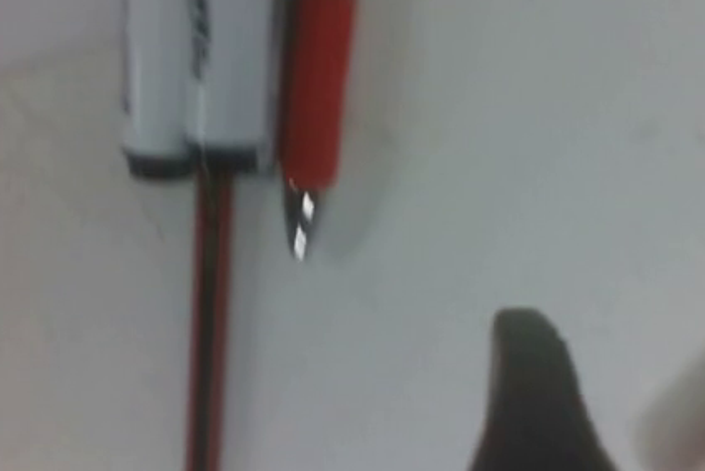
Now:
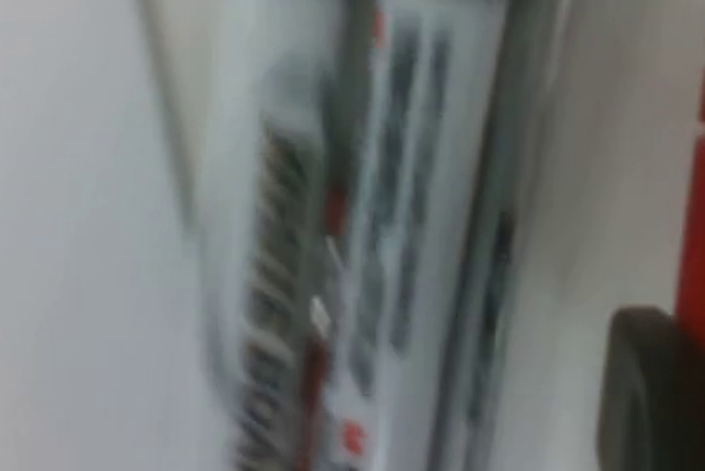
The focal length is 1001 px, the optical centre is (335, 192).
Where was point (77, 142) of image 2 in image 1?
out of view
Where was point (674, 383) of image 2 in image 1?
on the gripper
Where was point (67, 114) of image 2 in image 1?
out of view
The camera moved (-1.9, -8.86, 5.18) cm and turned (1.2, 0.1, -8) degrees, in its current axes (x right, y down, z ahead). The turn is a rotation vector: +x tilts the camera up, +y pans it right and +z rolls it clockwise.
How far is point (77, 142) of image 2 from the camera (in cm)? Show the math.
Match in image 1: out of view, so can't triangulate
Depth ≈ 15.5 cm
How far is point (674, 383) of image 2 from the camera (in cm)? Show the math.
Match in image 1: it moves with the camera, so can't triangulate
Depth ≈ 9.4 cm
